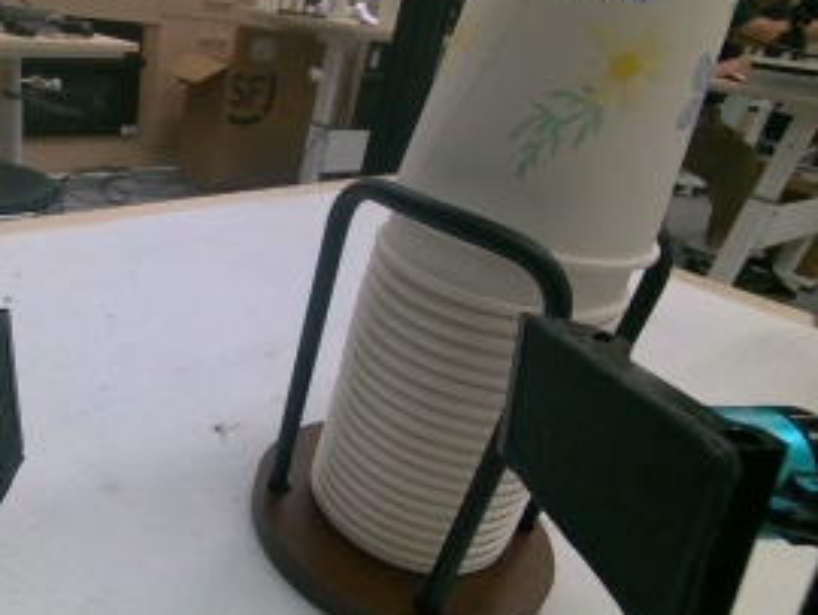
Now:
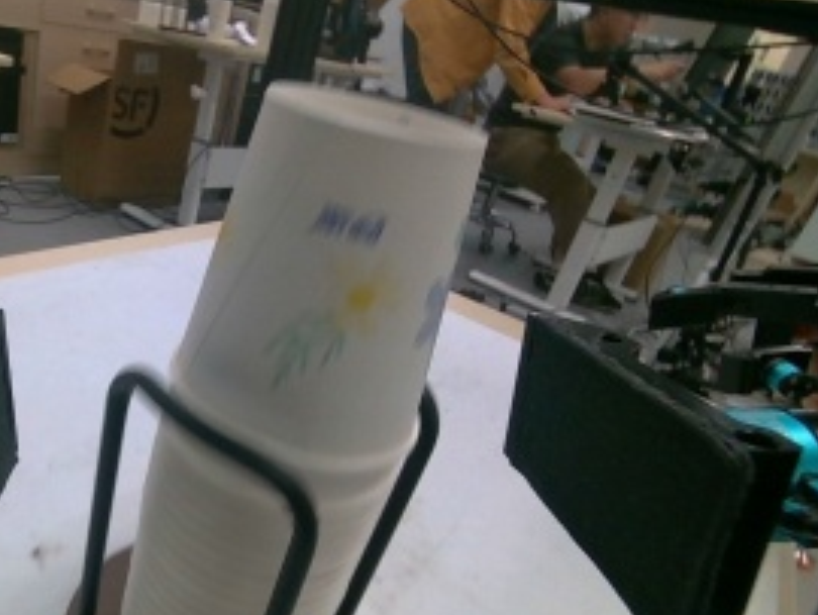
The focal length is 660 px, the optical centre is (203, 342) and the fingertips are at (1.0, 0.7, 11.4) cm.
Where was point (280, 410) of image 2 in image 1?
[522, 204]
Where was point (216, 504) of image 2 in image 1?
[442, 317]
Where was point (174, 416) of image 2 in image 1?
[405, 213]
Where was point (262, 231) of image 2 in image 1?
[514, 8]
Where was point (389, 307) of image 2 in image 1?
[654, 78]
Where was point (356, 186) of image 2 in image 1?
out of view
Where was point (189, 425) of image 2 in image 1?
[423, 218]
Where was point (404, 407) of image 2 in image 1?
[655, 204]
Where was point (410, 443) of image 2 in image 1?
[650, 259]
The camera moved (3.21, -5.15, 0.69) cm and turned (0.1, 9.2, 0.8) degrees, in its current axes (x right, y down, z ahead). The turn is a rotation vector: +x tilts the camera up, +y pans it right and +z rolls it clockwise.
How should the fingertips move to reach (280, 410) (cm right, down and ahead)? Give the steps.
Same point in image 1: (522, 204)
Lens distortion: small
Corrected for the turn = (522, 204) rotated by (-0.1, -9.2, -0.8) degrees = (398, 210)
Disparity in y = 210 - 410 = -200 px
Pixels from centre = 210 - 342 = -132 px
Depth = (focal length * move down - pixels from centre * move ahead) / disparity = (660 * (-5.15) - (-132) * 0.69) / (-200) = (-3399 - (-91.08)) / (-200) = -3307.92 / (-200) = 16.5 cm
Right of the camera = (x - centre x) * depth / focal length = (280 - 203) * 16.5 / 660 = 1.9 cm
Down from the camera = (y - centre y) * depth / focal length = (410 - 342) * 16.5 / 660 = 1.7 cm
From the fingertips = (right, down, depth) - fingertips = (1.9, 1.7, 16.5) - (1.0, 0.7, 11.4) = (0.9, 1.0, 5.1) cm
Between the fingers? no
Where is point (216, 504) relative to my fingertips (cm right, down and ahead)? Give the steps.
Same point in image 1: (442, 317)
Lens distortion: small
Corrected for the turn = (442, 317) rotated by (-0.1, -9.2, -0.8) degrees = (327, 317)
Disparity in y = 317 - 504 = -187 px
Pixels from centre = 317 - 342 = -25 px
Depth = (focal length * move down - pixels from centre * move ahead) / disparity = (660 * (-5.15) - (-25) * 0.69) / (-187) = (-3399 - (-17.25)) / (-187) = -3381.75 / (-187) = 18.1 cm
Right of the camera = (x - centre x) * depth / focal length = (216 - 203) * 18.1 / 660 = 0.4 cm
Down from the camera = (y - centre y) * depth / focal length = (504 - 342) * 18.1 / 660 = 4.4 cm
From the fingertips = (right, down, depth) - fingertips = (0.4, 4.4, 18.1) - (1.0, 0.7, 11.4) = (-0.6, 3.7, 6.7) cm
Between the fingers? no
